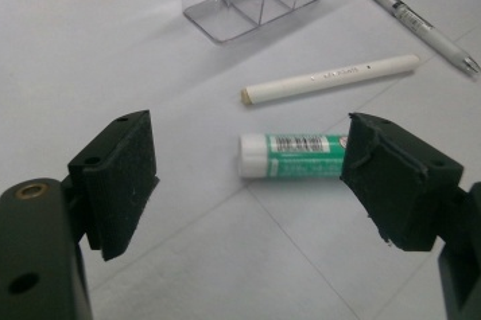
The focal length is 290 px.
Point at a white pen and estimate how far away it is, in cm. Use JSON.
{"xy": [456, 54], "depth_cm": 23.5}
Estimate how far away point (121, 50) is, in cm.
22.7
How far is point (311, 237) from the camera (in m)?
0.160
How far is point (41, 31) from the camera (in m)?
0.233
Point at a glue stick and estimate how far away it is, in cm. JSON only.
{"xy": [279, 155], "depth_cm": 15.9}
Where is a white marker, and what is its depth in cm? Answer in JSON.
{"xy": [260, 93], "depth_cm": 20.0}
